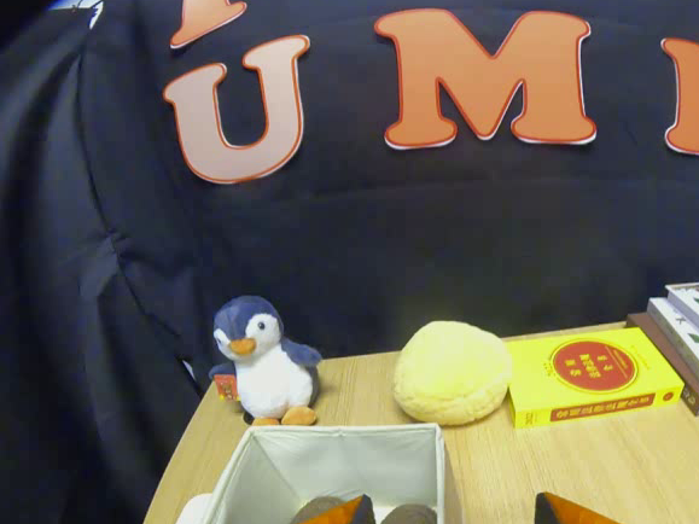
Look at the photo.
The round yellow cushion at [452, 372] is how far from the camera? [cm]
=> About 44.4 cm.
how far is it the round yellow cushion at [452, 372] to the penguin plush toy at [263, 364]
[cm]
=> About 27.2 cm.
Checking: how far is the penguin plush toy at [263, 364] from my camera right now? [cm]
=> About 55.0 cm.
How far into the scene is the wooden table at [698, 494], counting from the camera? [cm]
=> About 23.5 cm.
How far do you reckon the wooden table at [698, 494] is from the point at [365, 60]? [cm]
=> About 86.1 cm.
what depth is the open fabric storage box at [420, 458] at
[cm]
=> About 30.8 cm.
